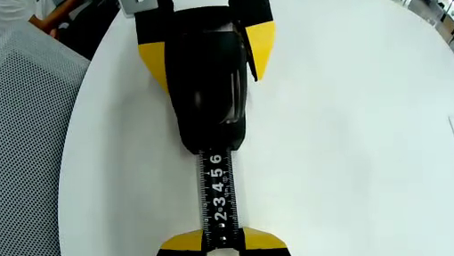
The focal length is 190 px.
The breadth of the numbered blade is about 2 cm.
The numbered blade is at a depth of 13 cm.
